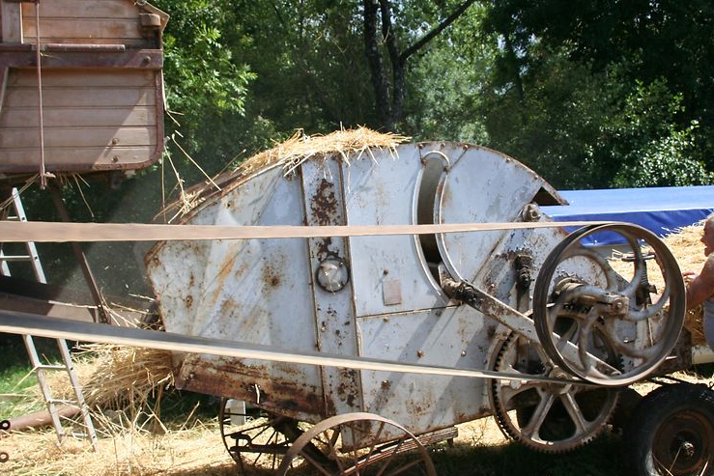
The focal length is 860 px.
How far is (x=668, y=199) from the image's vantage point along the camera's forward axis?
11172 millimetres

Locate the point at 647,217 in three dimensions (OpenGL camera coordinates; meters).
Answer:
(3.45, 0.24, -10.04)

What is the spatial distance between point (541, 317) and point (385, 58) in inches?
545

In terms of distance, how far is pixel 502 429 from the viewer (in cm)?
517

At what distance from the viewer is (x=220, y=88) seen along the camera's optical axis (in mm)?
11655

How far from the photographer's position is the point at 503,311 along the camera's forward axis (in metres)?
4.90

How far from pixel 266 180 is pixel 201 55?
7.32 m

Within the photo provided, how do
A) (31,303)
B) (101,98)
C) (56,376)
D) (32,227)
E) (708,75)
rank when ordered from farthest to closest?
(708,75)
(56,376)
(31,303)
(101,98)
(32,227)

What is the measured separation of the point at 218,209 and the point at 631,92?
13.8m

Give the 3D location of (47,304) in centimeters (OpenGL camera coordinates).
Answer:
(-199, -43, -558)

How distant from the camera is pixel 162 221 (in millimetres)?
5020

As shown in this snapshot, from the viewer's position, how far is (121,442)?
20.8ft

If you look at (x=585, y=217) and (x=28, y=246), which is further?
(x=585, y=217)

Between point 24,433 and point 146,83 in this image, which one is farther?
point 24,433

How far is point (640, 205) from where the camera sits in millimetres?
10644

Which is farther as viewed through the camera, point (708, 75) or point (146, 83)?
point (708, 75)

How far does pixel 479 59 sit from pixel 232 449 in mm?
19295

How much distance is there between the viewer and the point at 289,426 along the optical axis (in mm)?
5518

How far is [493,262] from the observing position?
5208mm

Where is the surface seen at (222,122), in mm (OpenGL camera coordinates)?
(-2270, 1964, -14578)

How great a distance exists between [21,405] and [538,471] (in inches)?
199

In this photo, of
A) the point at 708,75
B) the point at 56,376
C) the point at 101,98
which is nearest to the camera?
the point at 101,98

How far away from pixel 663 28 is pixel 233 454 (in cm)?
1550
